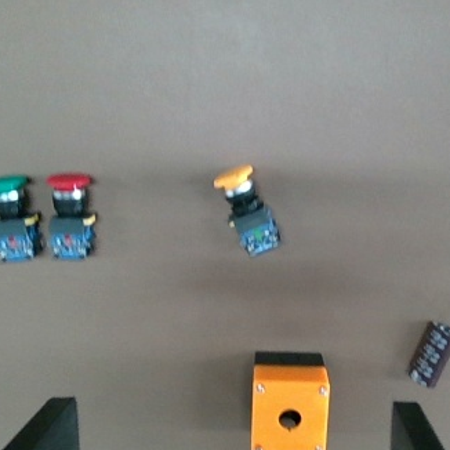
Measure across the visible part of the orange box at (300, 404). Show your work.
Physical size ≈ 7.1 cm
Endpoints: (253, 403), (329, 405)
Apparent size = √((329 - 253)² + (405 - 403)²) = 76 px
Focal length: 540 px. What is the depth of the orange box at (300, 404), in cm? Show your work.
Distance from the camera = focal length · physical size / apparent size = 540 · 7.1 / 76 = 50.4 cm
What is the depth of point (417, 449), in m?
0.121
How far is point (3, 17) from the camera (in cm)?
47.7
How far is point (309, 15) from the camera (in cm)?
48.3
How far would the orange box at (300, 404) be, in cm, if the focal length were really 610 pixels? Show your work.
Distance from the camera = focal length · physical size / apparent size = 610 · 7.1 / 76 = 57.0 cm
